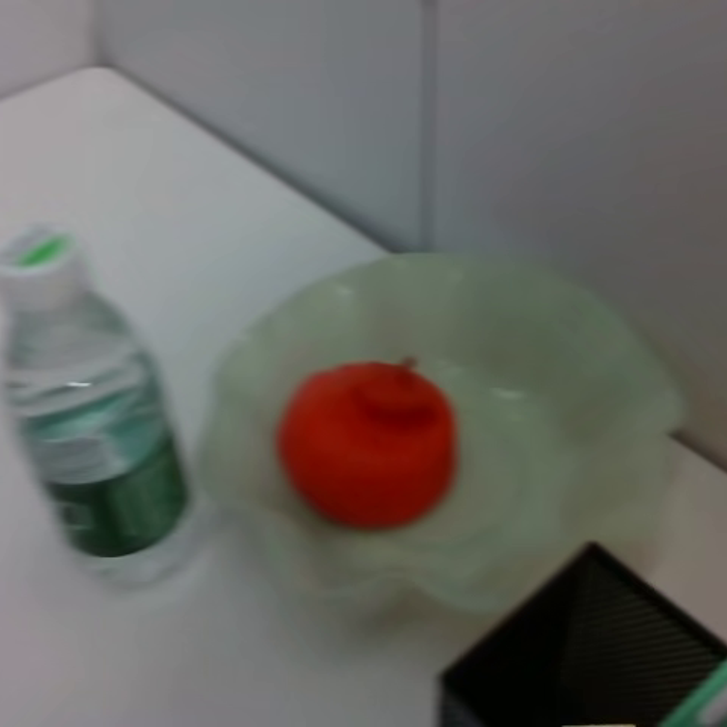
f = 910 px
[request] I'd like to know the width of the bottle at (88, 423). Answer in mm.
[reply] 58 millimeters
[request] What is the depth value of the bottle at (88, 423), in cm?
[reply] 35.0 centimeters
